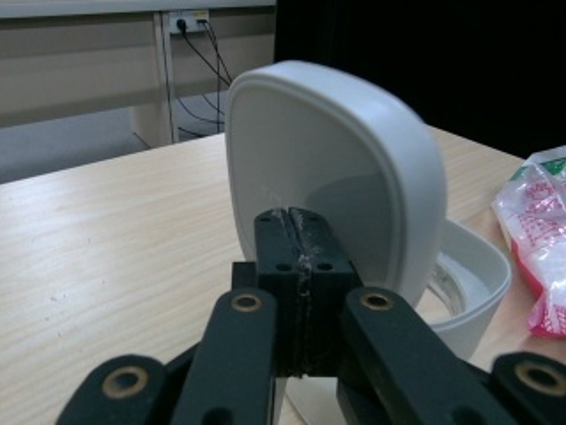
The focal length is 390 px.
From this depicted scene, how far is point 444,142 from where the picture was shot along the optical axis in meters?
0.538

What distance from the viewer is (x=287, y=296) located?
0.080 metres

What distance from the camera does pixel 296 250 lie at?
88 millimetres

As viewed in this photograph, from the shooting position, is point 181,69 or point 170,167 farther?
point 181,69

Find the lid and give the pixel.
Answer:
(342,151)

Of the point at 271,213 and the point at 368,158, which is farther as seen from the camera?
the point at 271,213

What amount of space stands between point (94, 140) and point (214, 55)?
905mm

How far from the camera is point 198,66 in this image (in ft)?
5.378

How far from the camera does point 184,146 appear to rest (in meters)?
0.487

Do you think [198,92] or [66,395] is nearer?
[66,395]

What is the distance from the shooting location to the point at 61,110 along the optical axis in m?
1.462

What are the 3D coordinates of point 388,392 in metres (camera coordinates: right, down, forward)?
(0.015, 0.026, 0.056)

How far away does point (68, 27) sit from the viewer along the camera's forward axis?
4.408ft

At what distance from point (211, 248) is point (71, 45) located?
4.730 ft

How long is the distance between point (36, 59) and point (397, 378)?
5.527ft

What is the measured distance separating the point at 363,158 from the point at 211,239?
265 millimetres

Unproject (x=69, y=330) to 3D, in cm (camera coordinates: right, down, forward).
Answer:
(-13.8, 7.6, 23.8)

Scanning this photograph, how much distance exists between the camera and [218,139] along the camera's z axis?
51.1 centimetres
